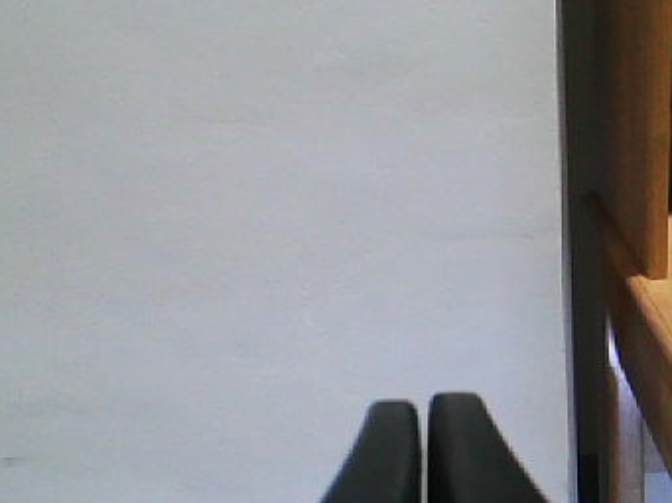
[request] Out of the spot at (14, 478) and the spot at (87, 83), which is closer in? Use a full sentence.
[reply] Between the spot at (14, 478) and the spot at (87, 83), the one that comes first in depth is the spot at (87, 83).
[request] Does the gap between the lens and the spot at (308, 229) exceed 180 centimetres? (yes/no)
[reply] No
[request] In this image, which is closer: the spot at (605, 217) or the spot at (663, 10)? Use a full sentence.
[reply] Between the spot at (605, 217) and the spot at (663, 10), the lens is nearest to the spot at (663, 10).
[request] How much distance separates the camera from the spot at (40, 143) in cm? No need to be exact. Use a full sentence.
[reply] The estimated depth of the spot at (40, 143) from the camera is 76 centimetres.
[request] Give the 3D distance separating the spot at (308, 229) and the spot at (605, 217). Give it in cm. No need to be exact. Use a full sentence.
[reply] The actual distance between the spot at (308, 229) and the spot at (605, 217) is close to 30 centimetres.
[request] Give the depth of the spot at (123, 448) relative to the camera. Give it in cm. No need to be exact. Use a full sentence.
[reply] Along the camera's viewing axis, the spot at (123, 448) is 86 centimetres out.
